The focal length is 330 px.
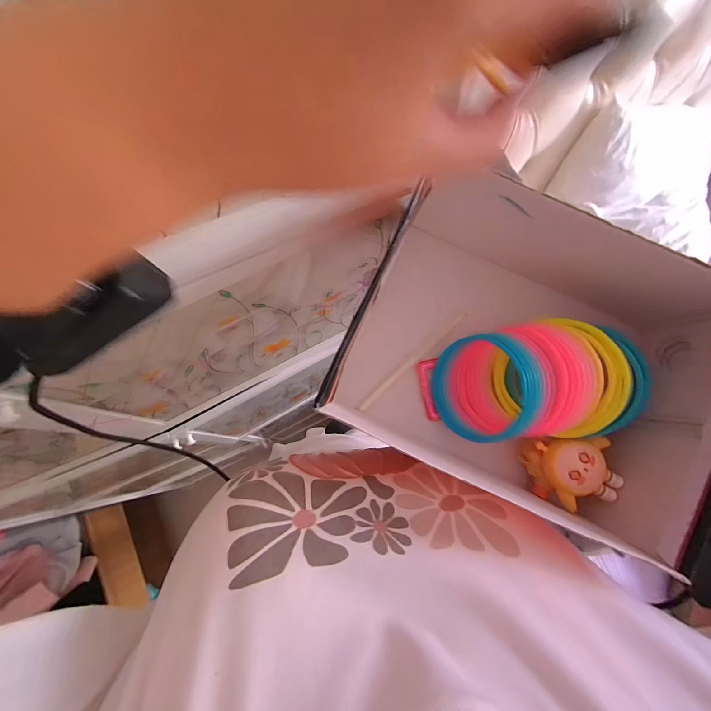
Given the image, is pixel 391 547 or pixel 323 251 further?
pixel 323 251

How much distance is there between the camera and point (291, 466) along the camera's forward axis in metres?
0.24

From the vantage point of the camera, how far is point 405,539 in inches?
8.16

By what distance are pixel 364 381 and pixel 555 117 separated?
64.6 cm

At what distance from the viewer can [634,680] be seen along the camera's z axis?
16.8cm

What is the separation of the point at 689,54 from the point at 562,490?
2.842 ft

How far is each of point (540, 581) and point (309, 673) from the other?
140 millimetres

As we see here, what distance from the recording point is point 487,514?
22.2 centimetres

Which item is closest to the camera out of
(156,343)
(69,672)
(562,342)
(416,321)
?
(69,672)

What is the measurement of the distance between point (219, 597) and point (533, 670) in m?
0.16

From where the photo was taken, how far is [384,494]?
22.5 cm

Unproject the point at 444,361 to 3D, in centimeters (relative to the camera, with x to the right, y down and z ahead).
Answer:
(7.8, 0.5, 29.2)

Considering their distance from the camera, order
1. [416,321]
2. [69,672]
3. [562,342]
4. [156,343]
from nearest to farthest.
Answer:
[69,672]
[562,342]
[156,343]
[416,321]

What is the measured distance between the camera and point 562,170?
0.71m

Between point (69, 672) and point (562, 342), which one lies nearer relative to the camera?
point (69, 672)

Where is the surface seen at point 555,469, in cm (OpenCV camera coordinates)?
(15.5, 8.9, 25.8)

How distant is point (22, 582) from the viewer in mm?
686

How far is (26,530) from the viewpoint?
78.7cm

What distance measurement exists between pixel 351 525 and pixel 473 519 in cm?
8.1

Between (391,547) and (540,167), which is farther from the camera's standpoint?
(540,167)

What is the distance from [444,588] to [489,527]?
5.1 cm

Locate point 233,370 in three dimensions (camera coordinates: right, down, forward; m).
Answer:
(-0.149, 0.018, 0.406)

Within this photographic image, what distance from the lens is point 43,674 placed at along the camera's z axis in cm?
15.1
